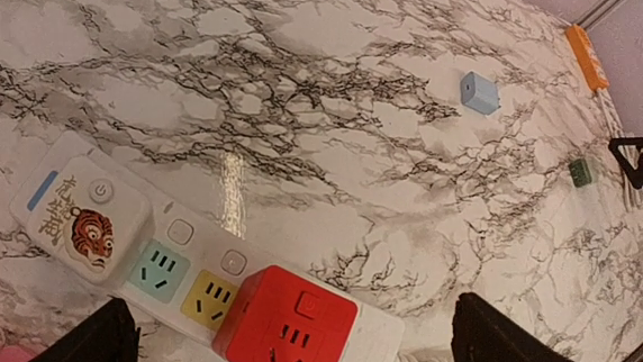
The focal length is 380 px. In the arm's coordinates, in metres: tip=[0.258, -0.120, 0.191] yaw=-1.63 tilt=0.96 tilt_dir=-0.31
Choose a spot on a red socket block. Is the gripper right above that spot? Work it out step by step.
Red socket block: pixel (287, 326)
Spot straight below the gripper: (221, 316)
Offset right in the image ≈ 0.029 m
Offset up in the image ≈ -0.004 m
Image right, in the arm's axes = (cos(yaw), sin(yaw)) = (cos(-1.63), sin(-1.63)) = (-0.059, -0.998)
Image up, in the arm's axes = (-sin(yaw), cos(yaw)) = (0.998, -0.059)
Move = offset right × image right + offset up × image up = 0.029 × (-0.059, -0.998) + (-0.004) × (0.998, -0.059) = (-0.006, -0.029) m
Goal = tip + move = (0.258, -0.120) + (-0.006, -0.029) = (0.252, -0.149) m
Length of the move = √((-0.006)² + (-0.029)²) = 0.030 m
Lined up (within 0.02 m)? 0.030 ≥ 0.02, so no
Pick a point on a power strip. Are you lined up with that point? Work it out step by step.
Power strip: pixel (89, 210)
Spot straight below the gripper: (221, 316)
Offset right in the image ≈ -0.078 m
Offset up in the image ≈ 0.048 m
Image right, in the arm's axes = (cos(yaw), sin(yaw)) = (cos(-1.63), sin(-1.63)) = (-0.059, -0.998)
Image up, in the arm's axes = (-sin(yaw), cos(yaw)) = (0.998, -0.059)
Move = offset right × image right + offset up × image up = -0.078 × (-0.059, -0.998) + 0.048 × (0.998, -0.059) = (0.053, 0.075) m
Goal = tip + move = (0.258, -0.120) + (0.053, 0.075) = (0.311, -0.045) m
Length of the move = √(0.053² + 0.075²) = 0.092 m
Lined up (within 0.02 m)? 0.092 ≥ 0.02, so no
